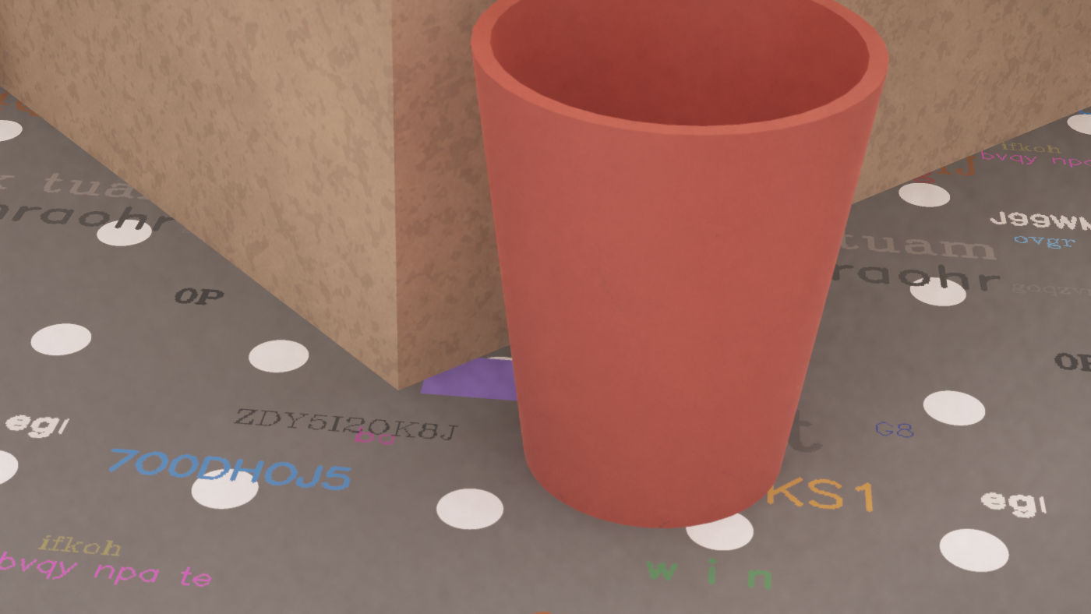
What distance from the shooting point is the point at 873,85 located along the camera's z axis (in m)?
0.29

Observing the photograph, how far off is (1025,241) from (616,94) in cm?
12.1

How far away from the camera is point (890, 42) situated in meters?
0.41

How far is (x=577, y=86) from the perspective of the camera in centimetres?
33.5

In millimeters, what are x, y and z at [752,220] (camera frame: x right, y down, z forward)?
(31, -13, 290)

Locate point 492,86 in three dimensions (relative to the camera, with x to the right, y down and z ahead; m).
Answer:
(-0.008, -0.033, 0.294)

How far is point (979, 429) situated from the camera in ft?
1.16

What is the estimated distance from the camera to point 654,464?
31.8 cm

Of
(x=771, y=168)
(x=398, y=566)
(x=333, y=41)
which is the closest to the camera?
(x=771, y=168)

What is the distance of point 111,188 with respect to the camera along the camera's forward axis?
1.397 feet

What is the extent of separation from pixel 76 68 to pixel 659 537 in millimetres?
186

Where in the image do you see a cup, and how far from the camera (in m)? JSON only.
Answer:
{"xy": [669, 234], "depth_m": 0.289}

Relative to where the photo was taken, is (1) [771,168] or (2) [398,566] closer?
(1) [771,168]

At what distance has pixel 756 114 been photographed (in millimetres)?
336

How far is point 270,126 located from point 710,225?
4.42 inches

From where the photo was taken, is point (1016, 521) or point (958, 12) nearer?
point (1016, 521)

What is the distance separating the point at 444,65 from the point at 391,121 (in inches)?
0.52

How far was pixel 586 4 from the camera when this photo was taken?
33.0 cm
